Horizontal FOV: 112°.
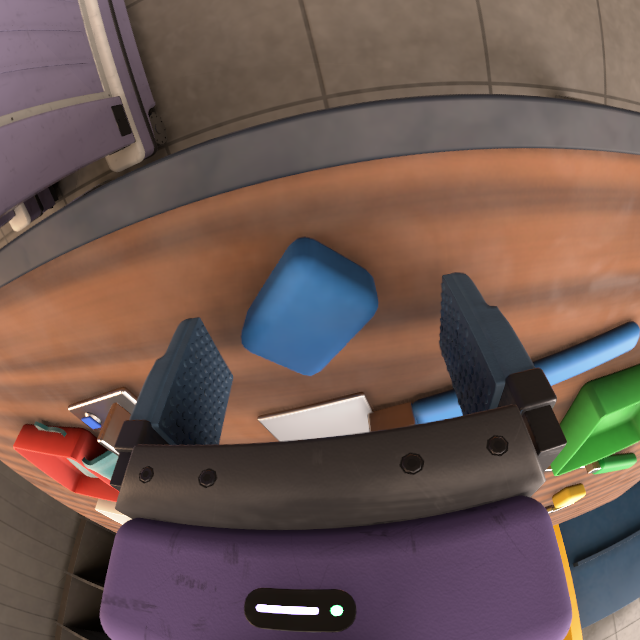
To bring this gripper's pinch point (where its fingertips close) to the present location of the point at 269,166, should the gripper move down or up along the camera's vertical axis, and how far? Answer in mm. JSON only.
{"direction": "up", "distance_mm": 56}

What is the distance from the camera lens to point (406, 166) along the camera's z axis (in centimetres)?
10.3

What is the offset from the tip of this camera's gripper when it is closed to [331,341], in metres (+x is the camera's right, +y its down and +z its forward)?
(0.002, 0.003, -0.010)

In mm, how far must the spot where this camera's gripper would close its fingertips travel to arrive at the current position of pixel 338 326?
15

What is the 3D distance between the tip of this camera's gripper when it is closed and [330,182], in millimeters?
58

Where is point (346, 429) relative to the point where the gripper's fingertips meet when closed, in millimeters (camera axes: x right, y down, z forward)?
(15, 66, 71)

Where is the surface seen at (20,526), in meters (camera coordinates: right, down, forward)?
(-2.049, 1.413, 1.225)

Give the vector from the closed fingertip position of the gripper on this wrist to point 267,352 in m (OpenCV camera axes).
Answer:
(-0.022, 0.008, -0.006)

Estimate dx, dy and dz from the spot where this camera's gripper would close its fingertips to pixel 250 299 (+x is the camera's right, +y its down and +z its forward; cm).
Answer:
(-3.3, -1.4, 1.0)

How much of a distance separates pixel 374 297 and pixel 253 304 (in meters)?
0.048

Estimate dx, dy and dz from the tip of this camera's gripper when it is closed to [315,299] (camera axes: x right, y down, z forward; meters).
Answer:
(-0.003, -0.012, -0.022)

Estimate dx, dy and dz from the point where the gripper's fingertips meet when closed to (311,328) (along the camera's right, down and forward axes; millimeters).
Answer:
(-5, -2, -14)

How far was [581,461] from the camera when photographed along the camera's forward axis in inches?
8.86

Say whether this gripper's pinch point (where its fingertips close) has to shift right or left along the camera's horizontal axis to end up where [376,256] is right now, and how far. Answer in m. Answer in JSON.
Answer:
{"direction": "right", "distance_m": 0.021}

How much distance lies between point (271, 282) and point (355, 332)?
0.036 metres

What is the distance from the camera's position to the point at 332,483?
0.189ft

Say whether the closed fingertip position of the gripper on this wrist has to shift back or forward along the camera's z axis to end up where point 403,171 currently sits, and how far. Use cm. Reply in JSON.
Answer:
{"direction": "back", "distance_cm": 2.7}

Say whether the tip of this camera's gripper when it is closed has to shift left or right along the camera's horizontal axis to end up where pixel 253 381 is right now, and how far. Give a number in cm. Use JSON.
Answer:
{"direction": "left", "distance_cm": 3.9}

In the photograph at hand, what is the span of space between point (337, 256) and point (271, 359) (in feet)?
0.158

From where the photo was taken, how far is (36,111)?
302mm
